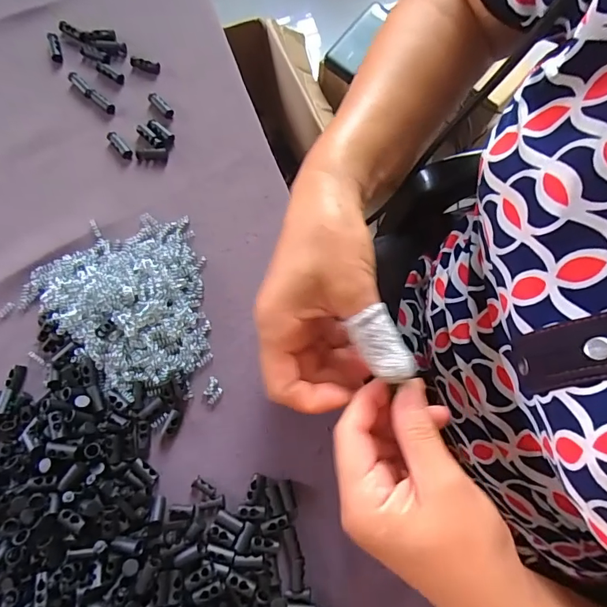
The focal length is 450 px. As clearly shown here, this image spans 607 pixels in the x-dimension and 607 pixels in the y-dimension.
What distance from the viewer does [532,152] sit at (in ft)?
0.72

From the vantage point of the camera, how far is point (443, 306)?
0.32 metres

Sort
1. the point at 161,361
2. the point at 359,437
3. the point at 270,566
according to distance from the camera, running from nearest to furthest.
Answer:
the point at 359,437, the point at 270,566, the point at 161,361

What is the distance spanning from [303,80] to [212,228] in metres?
0.57

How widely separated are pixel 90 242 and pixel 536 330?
309mm

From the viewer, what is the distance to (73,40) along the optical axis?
392 millimetres

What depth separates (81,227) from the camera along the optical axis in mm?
343

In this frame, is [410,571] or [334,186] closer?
[410,571]

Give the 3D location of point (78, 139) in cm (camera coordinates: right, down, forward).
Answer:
(-18.6, -13.6, 36.9)

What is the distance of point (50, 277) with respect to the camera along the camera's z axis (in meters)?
0.33

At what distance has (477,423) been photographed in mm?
300

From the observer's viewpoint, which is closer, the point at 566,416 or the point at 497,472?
the point at 566,416

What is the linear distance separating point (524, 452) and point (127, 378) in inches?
10.26

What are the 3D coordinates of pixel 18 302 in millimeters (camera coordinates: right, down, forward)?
(-209, -1, 327)

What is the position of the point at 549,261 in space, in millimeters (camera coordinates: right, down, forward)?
(118, -20, 215)

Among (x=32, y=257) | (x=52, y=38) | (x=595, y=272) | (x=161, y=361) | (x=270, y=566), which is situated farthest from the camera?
(x=52, y=38)

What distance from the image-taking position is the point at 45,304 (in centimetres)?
32.3

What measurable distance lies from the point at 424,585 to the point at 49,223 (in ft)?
1.14

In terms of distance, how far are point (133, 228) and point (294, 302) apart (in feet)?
0.57

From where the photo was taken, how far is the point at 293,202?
0.843 ft

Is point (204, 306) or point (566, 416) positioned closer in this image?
point (566, 416)

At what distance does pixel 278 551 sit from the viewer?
0.28m

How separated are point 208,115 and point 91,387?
0.23 metres
